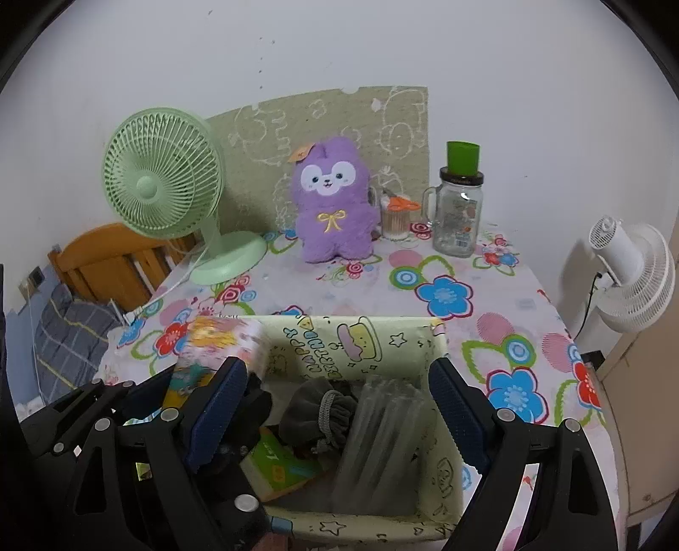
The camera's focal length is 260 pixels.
Is it true that the green desk fan seen at x=164, y=159 is closer to the camera than the cartoon-printed packet seen at x=213, y=339? Return JSON.
Answer:
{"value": "no"}
Which way in the image would the purple plush seen at x=335, y=218 need to slide to cover the cartoon-printed packet seen at x=213, y=339, left or right? Return JSON.
Answer:
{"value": "left"}
Applying a synthetic depth-of-field filter focused right near the lens, which would lose more detail, the purple plush seen at x=335, y=218 or the green desk fan seen at x=164, y=159? Return JSON.
Answer:
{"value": "the purple plush"}
From the camera's view, to catch the purple plush seen at x=335, y=218 before it topples sideways into the cartoon-printed packet seen at x=213, y=339, put the support on its right or left side? Return JSON.
Answer:
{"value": "left"}
